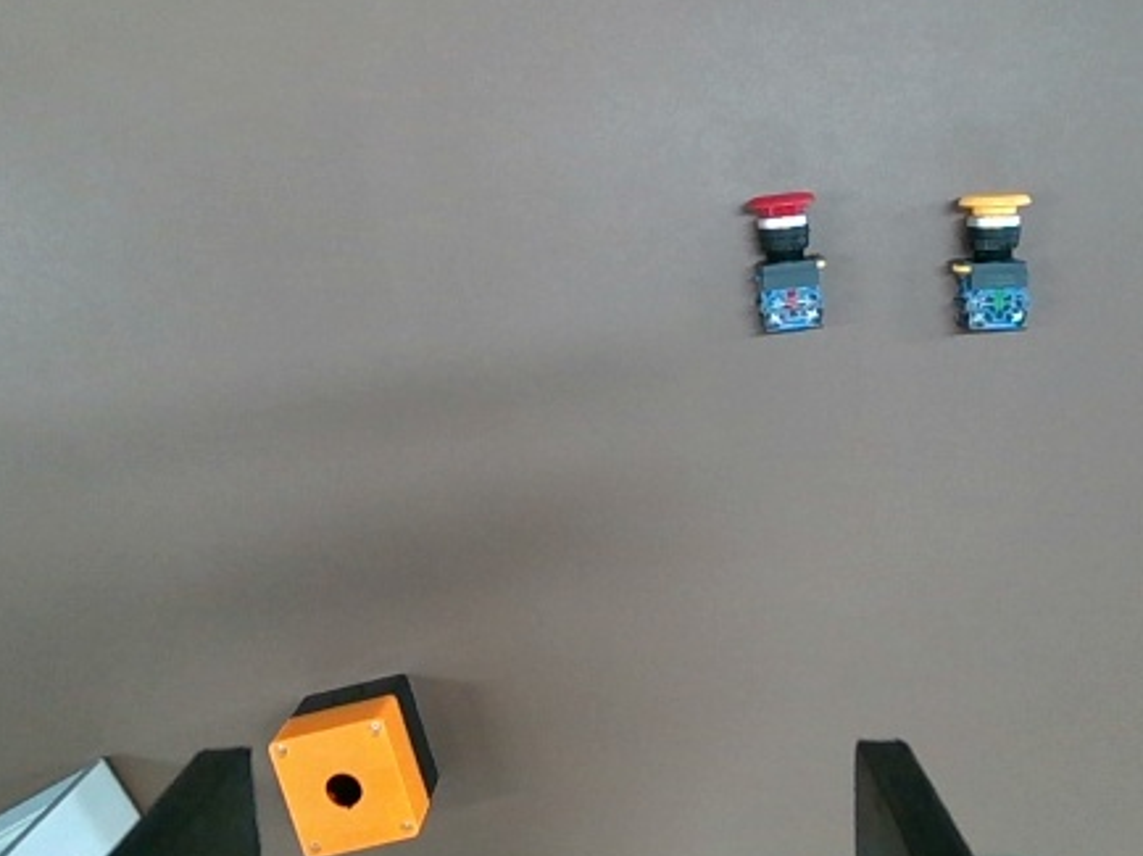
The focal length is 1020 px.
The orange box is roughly 8.8 centimetres across.
